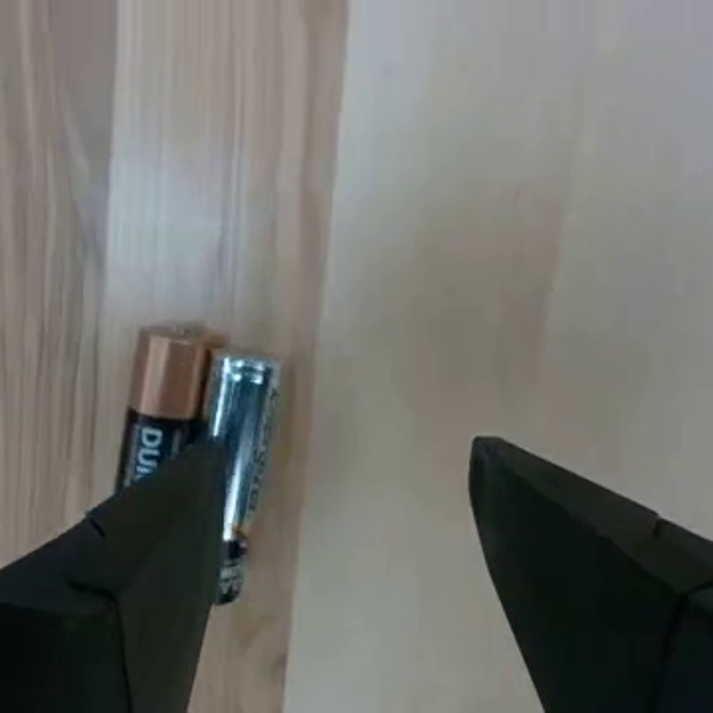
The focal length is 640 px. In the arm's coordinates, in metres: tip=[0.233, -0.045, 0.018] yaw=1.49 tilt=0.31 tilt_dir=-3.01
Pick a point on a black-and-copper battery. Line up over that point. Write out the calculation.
Black-and-copper battery: at (171, 357)
Spot straight below the gripper: (343, 455)
Error right in the image ≈ -0.032 m
Error up in the image ≈ 0.020 m
Image right, in the arm's axes = (cos(yaw), sin(yaw)) = (cos(1.49), sin(1.49)) = (0.081, 0.997)
Image up, in the arm's axes = (-sin(yaw), cos(yaw)) = (-0.997, 0.081)
Move = error right · image right + error up · image up = -0.032 · (0.081, 0.997) + 0.020 · (-0.997, 0.081) = (-0.023, -0.030) m
Target = tip + move = (0.233, -0.045) + (-0.023, -0.030) = (0.210, -0.075) m
Length of the move = √((-0.023)² + (-0.030)²) = 0.038 m
Already lined up (within 0.02 m)? 0.038 ≥ 0.02, so no
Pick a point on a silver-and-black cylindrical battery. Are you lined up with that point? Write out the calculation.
Silver-and-black cylindrical battery: at (242, 393)
Spot straight below the gripper: (343, 455)
Error right in the image ≈ -0.018 m
Error up in the image ≈ 0.014 m
Image right, in the arm's axes = (cos(yaw), sin(yaw)) = (cos(1.49), sin(1.49)) = (0.081, 0.997)
Image up, in the arm's axes = (-sin(yaw), cos(yaw)) = (-0.997, 0.081)
Move = error right · image right + error up · image up = -0.018 · (0.081, 0.997) + 0.014 · (-0.997, 0.081) = (-0.015, -0.017) m
Target = tip + move = (0.233, -0.045) + (-0.015, -0.017) = (0.218, -0.062) m
Length of the move = √((-0.015)² + (-0.017)²) = 0.023 m
Lined up (within 0.02 m)? 0.023 ≥ 0.02, so no
